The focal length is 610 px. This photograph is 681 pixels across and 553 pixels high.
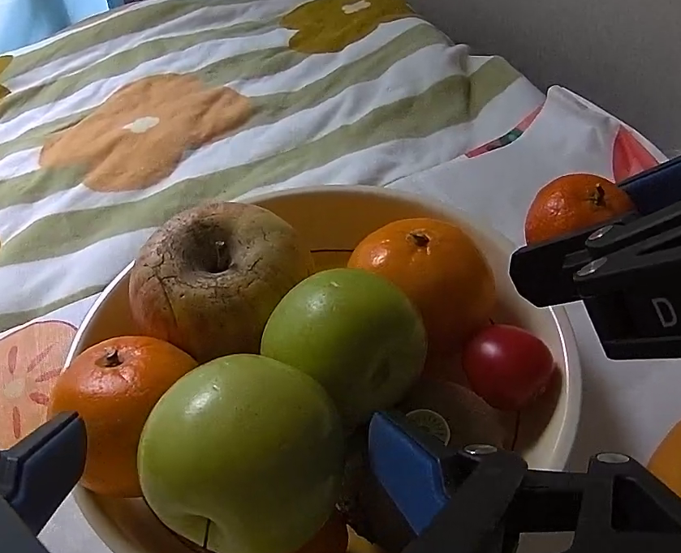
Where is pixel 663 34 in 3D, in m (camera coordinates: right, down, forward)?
(0.455, -0.321, 0.694)

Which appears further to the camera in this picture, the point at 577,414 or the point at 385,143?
the point at 385,143

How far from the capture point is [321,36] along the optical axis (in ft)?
2.972

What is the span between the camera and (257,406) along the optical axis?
13.9cm

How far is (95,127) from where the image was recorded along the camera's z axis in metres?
0.783

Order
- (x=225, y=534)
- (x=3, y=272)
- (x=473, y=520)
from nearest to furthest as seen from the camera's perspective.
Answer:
(x=473, y=520), (x=225, y=534), (x=3, y=272)

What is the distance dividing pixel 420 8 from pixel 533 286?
1124mm

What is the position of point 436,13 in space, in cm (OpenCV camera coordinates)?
(20.6, -51.6, 111.5)

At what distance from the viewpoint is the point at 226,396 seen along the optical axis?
14.0 cm

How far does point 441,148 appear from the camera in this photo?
665 millimetres

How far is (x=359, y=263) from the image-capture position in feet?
0.772

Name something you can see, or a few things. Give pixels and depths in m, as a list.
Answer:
- green apple (242, 456): 0.133 m

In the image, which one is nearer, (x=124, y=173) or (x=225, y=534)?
(x=225, y=534)

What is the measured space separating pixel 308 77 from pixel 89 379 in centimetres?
71.7

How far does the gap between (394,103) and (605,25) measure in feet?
1.204

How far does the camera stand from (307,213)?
11.55 inches

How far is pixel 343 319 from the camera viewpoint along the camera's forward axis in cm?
18.2
